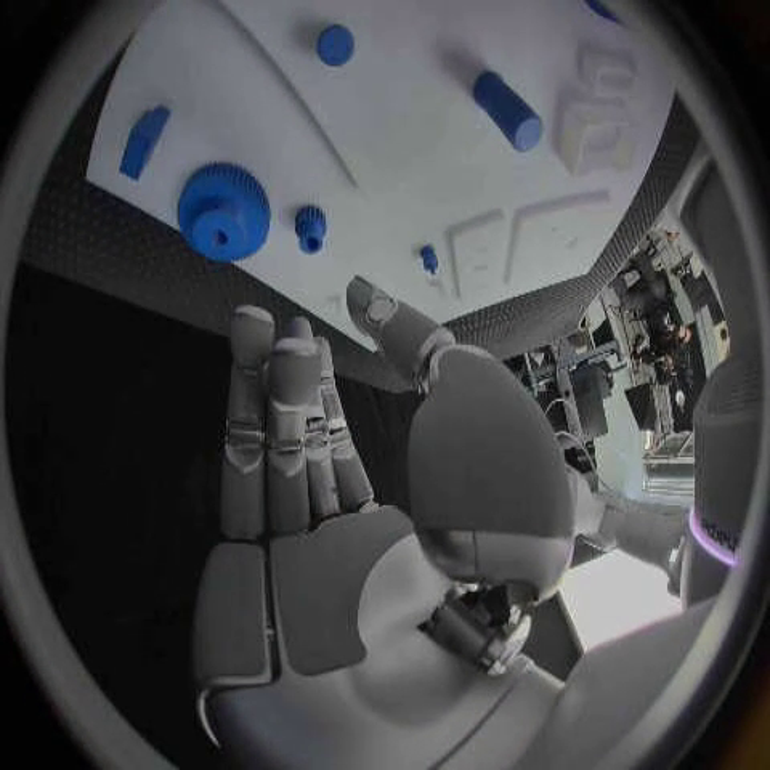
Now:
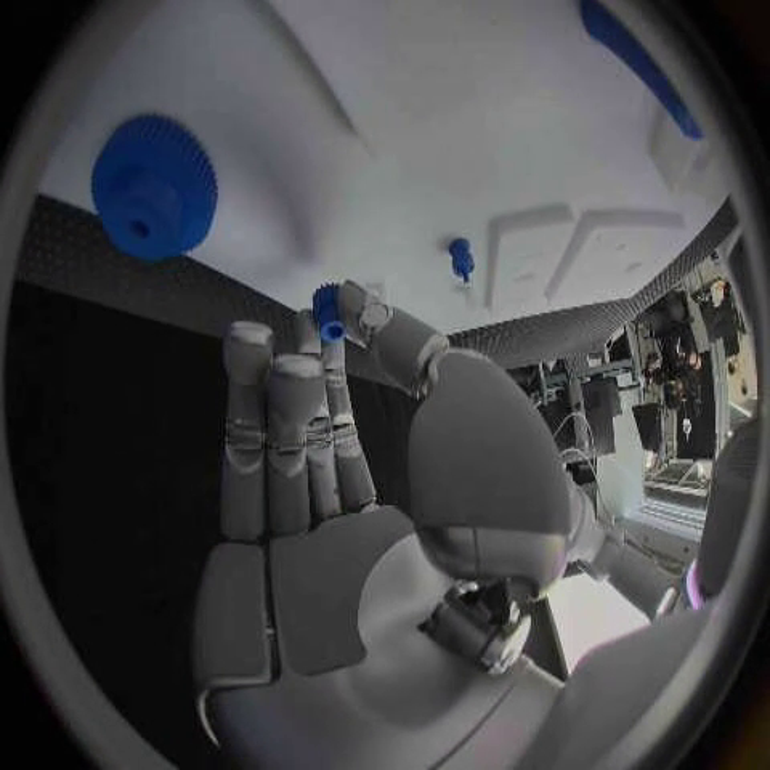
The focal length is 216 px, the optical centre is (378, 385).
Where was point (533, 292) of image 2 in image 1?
[491, 281]
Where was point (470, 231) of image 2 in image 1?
[433, 239]
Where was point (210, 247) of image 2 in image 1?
[251, 256]
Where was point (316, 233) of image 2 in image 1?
[328, 247]
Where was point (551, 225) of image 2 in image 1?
[490, 226]
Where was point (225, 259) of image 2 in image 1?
[260, 265]
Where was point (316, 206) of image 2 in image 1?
[329, 229]
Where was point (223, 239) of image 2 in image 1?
[262, 250]
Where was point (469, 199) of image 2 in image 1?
[428, 217]
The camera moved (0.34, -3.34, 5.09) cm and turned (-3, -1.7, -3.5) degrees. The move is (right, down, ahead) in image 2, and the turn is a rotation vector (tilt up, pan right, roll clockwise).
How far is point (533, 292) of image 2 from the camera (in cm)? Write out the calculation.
Same point in image 1: (491, 281)
Lens distortion: too large to triangulate
Estimated depth: about 16.4 cm
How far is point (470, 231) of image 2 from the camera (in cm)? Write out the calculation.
Same point in image 1: (433, 239)
Lens distortion: too large to triangulate
Estimated depth: about 11.1 cm
